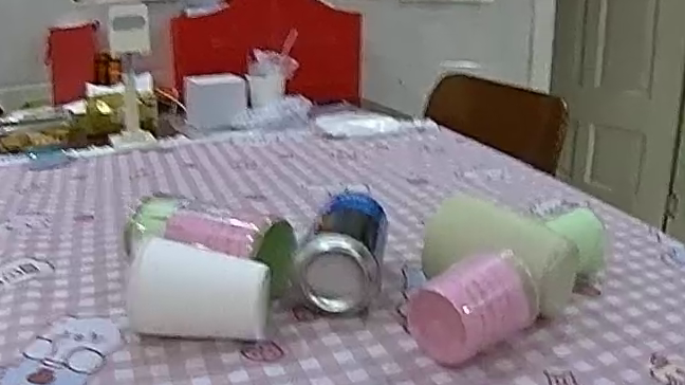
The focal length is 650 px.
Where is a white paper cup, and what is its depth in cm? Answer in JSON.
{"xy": [183, 293], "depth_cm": 41.2}
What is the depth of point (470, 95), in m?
1.310
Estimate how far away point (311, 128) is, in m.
1.095
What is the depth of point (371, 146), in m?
1.005
